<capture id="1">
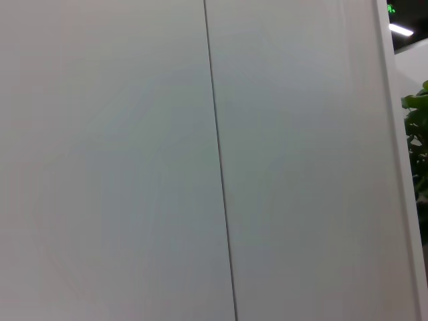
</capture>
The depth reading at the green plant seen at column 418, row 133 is two thousand six hundred forty-one millimetres.
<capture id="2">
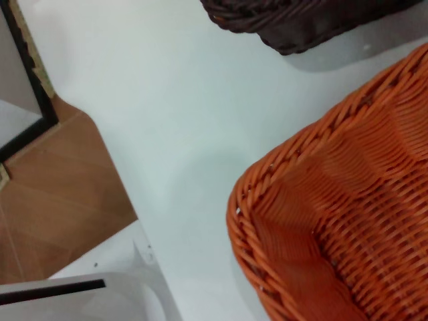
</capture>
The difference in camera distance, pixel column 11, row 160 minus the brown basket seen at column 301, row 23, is one thousand one hundred eighty millimetres.
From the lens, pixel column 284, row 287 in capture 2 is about two hundred thirteen millimetres away.
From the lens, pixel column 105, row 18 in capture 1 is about five hundred seventy-four millimetres away.
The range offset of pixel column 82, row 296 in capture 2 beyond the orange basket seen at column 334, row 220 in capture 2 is three hundred forty-nine millimetres.
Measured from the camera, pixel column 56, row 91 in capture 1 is five hundred twenty millimetres away.
